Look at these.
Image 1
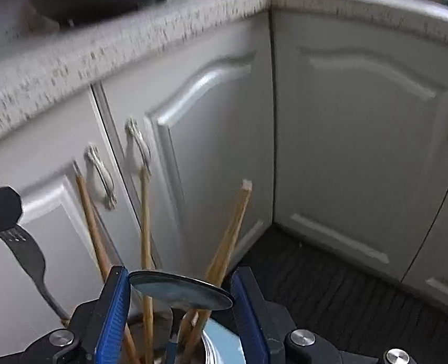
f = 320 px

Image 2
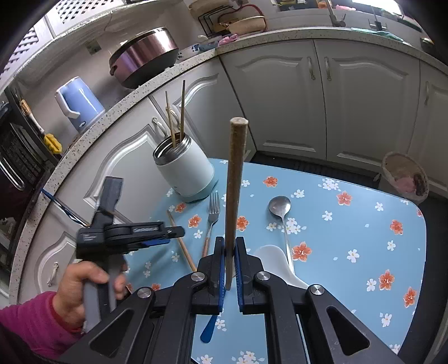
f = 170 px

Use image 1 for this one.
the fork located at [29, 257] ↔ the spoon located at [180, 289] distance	7.9 centimetres.
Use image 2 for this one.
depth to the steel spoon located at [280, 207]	28.2 centimetres.
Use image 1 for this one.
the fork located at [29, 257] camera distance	13.2 centimetres.
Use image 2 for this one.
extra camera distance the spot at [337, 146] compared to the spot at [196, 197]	36.0 centimetres.
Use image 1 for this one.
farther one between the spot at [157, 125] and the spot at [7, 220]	The spot at [157, 125].
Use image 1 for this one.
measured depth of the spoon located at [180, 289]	11.3 centimetres.
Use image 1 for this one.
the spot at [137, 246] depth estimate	54.3 centimetres.
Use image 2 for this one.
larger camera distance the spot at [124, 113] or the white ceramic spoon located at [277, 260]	The spot at [124, 113].
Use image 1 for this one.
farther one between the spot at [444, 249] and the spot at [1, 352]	The spot at [444, 249].
